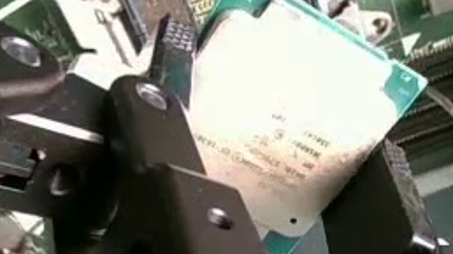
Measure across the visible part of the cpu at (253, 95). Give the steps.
True size ~ 4.3 cm
Opposite edges: (195, 58), (358, 163)
Size in the image = sqrt((358 - 195)**2 + (163 - 58)**2) = 194 px
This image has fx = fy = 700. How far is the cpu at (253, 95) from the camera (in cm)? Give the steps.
Depth = focal length * true size / size in the image = 700 * 4.3 / 194 = 15.5 cm
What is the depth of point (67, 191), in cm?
11.2
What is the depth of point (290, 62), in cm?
14.0
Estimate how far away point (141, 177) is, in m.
0.096
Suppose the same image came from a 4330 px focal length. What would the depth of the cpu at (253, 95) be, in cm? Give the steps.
Depth = focal length * true size / size in the image = 4330 * 4.3 / 194 = 96.0 cm
